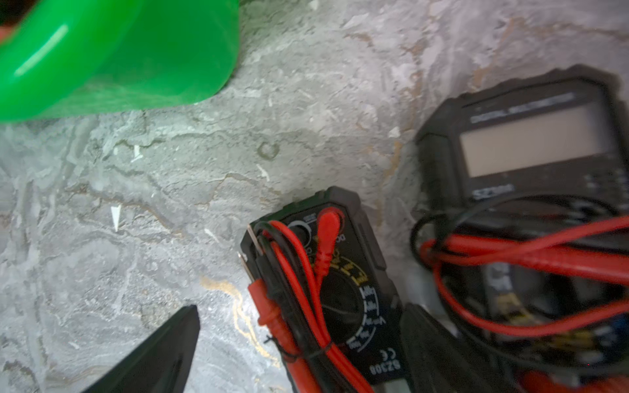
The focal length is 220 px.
1. What distance lies between the small black multimeter at (344, 317) and the tips of the gripper? Tell me briefly.
From the end effector fingertips to the small black multimeter at (344, 317) it is 1.8 cm.
